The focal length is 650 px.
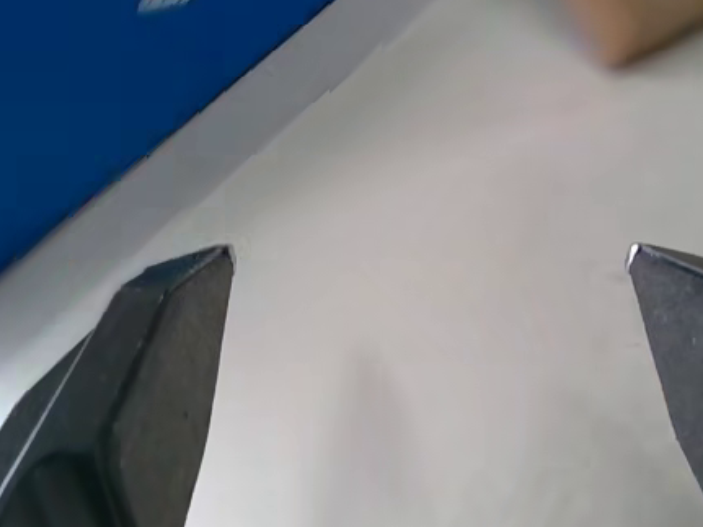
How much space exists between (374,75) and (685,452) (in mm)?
176

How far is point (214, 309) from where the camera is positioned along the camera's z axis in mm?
95

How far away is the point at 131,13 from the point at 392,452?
189 millimetres

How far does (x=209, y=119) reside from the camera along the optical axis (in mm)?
272

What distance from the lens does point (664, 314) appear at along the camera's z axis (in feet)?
0.299

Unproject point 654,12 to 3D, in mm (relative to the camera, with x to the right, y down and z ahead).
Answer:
(75, -63, 153)

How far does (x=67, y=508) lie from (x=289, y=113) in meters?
0.195

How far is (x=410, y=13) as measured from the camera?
0.809 feet

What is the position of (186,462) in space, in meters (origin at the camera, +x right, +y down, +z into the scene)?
(-0.020, 0.024, 0.080)

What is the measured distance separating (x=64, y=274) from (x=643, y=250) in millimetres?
205

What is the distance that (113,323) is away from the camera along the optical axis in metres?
0.074

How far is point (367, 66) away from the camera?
0.240 meters

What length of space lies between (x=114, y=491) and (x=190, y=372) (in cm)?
2.0

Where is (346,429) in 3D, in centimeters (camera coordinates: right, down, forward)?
(-0.1, 3.1, 12.1)

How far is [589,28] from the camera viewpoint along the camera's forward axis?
0.165m

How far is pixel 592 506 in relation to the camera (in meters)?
0.093

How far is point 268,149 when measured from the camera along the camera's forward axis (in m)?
0.228

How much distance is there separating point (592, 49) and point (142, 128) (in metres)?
0.174
